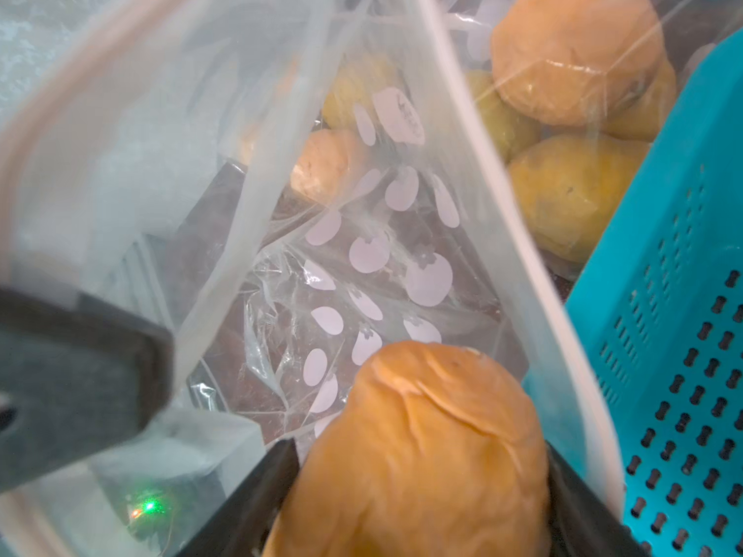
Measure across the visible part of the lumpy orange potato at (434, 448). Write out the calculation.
Real size ≈ 5.4 cm
Edges: (310, 448), (546, 448)
Apparent size = 546 - 310 = 236 px
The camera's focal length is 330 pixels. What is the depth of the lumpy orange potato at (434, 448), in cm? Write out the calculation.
Distance = focal length * real size / apparent size = 330 * 5.4 / 236 = 7.6 cm
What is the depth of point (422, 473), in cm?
6.8
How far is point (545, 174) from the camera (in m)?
0.172
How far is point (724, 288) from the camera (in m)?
0.175
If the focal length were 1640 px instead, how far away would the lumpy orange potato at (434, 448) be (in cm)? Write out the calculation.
Distance = focal length * real size / apparent size = 1640 * 5.4 / 236 = 37.5 cm
